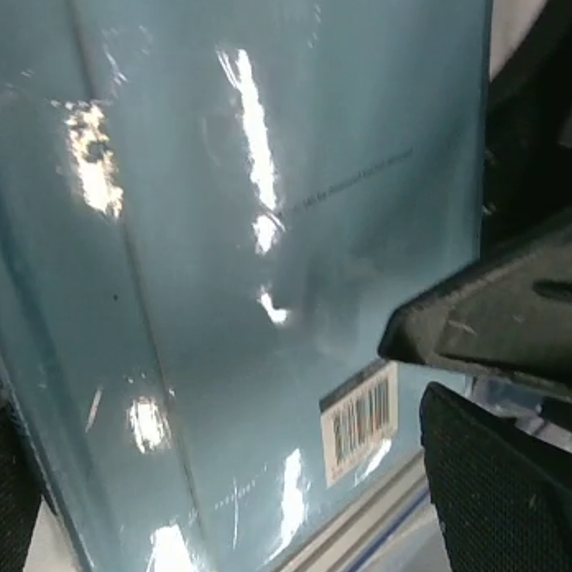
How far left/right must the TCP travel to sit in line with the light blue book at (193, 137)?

left 0.006 meters

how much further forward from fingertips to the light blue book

about 0.017 meters

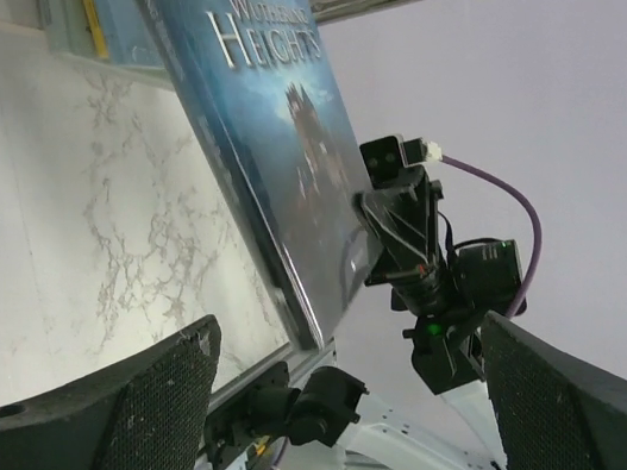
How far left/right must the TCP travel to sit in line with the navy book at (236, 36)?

left 0.053 meters

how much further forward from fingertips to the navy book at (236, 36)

about 0.138 meters

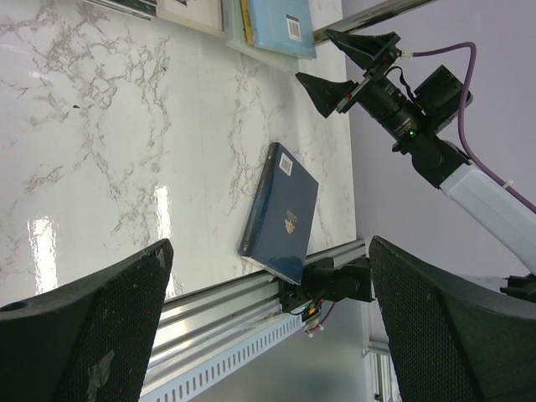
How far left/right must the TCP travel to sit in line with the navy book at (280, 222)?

right 0.015 meters

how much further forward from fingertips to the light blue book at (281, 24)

about 0.392 meters

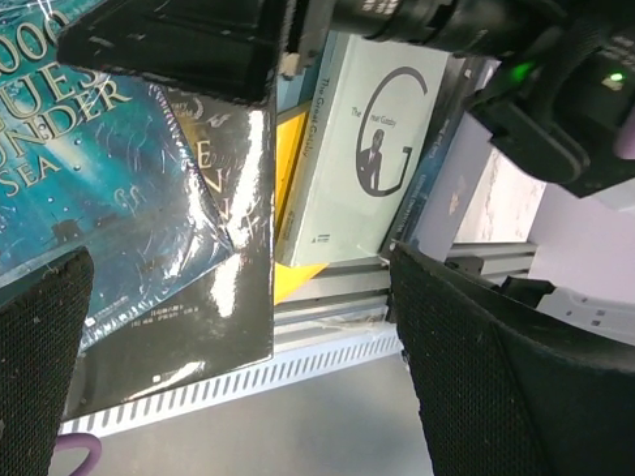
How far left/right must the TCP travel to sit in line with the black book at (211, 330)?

left 0.019 meters

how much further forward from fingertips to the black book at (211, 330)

about 0.063 meters

